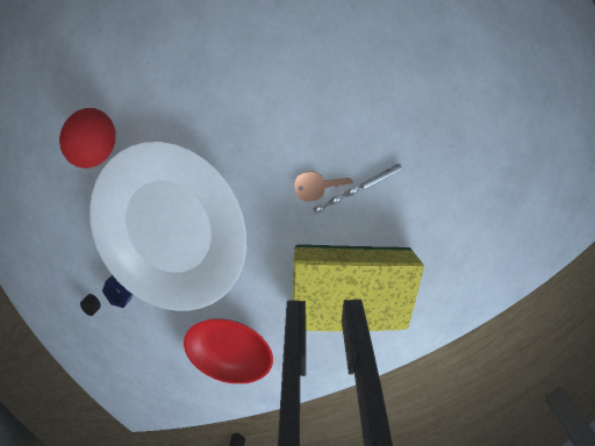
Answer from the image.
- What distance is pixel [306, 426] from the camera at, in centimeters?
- ~125.6 cm
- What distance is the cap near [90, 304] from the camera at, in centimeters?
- ~27.7 cm
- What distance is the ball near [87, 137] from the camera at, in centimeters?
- ~18.5 cm
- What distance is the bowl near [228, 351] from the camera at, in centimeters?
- ~30.2 cm
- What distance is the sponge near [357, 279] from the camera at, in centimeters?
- ~23.1 cm
